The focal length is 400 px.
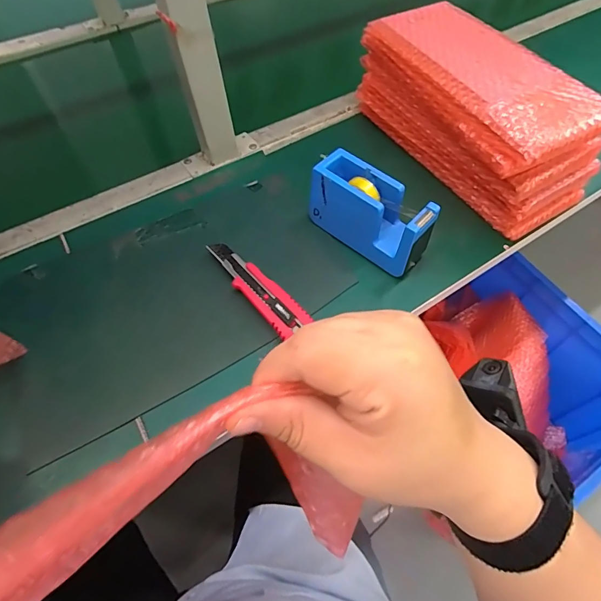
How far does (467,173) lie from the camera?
0.451 m

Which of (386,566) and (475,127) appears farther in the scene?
(386,566)

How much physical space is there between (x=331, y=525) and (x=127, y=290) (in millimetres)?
317

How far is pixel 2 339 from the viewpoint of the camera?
15.47 inches

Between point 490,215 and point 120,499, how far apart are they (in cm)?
44.9

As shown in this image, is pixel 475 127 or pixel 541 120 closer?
pixel 541 120

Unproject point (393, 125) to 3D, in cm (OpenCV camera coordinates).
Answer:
(12.3, -23.3, 51.4)

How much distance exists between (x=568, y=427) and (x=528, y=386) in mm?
214

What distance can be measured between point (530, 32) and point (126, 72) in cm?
76.6

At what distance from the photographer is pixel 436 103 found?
0.429 metres

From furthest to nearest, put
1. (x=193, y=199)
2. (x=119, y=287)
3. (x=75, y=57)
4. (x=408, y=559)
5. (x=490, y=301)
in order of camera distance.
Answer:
(x=490, y=301), (x=75, y=57), (x=408, y=559), (x=193, y=199), (x=119, y=287)

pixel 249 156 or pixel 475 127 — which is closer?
pixel 475 127

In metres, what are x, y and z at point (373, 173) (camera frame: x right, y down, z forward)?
(0.075, -0.131, 0.400)

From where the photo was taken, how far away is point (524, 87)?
38.7 cm

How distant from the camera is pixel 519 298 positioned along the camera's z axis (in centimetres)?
92.4

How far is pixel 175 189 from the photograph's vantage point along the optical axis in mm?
502

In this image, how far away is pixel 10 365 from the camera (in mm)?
375

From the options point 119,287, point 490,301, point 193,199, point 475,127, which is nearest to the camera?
point 475,127

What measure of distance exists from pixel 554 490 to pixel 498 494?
0.123 feet

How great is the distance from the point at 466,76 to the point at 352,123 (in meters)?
0.192

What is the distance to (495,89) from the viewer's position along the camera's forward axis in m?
0.387

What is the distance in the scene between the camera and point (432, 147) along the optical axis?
0.474 meters

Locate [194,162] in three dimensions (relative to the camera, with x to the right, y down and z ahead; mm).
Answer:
(-136, -181, 522)
